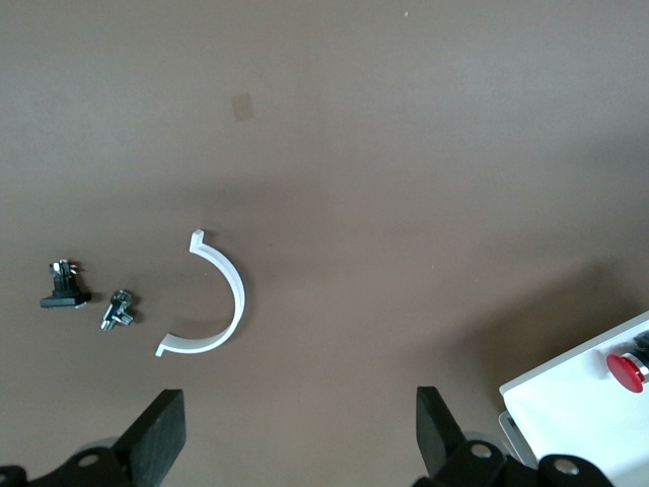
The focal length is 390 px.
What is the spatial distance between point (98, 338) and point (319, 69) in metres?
0.48

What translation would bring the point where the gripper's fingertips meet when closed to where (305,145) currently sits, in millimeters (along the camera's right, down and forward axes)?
(-16, -187, 316)

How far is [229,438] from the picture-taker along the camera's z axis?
61.1 centimetres

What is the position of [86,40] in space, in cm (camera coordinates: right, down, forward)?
(-28.1, -24.2, 45.4)

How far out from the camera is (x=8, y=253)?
53.3 centimetres

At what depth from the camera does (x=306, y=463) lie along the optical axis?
24.39 inches

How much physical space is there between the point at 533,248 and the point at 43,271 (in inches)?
26.14

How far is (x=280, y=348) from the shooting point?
56.3cm

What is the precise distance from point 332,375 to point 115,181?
39.6 centimetres

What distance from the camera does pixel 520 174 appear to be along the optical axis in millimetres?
481

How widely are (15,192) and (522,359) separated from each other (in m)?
0.72

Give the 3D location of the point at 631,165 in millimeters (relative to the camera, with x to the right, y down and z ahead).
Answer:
(369, -100, 474)

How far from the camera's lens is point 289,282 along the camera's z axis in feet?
1.75

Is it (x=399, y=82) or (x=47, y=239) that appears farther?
(x=47, y=239)

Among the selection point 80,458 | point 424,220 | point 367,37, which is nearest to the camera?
point 80,458

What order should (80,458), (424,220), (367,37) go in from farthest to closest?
(424,220)
(367,37)
(80,458)

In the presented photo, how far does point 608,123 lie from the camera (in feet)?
1.51

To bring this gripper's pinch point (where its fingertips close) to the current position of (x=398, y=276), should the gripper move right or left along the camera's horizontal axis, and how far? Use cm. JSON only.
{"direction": "right", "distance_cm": 10.4}

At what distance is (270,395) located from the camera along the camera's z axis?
0.59 meters

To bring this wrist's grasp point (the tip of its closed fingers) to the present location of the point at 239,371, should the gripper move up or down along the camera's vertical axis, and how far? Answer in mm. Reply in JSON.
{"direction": "down", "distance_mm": 120}

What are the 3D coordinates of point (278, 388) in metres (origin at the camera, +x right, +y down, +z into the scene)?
(-0.073, 0.208, 0.582)

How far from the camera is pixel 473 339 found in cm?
54.8

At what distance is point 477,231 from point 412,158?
0.13 meters

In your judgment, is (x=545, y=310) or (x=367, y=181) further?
(x=545, y=310)

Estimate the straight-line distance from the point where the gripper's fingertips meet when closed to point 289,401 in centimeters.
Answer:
45.8

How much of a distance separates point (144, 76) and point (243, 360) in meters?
0.39

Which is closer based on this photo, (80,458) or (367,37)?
(80,458)
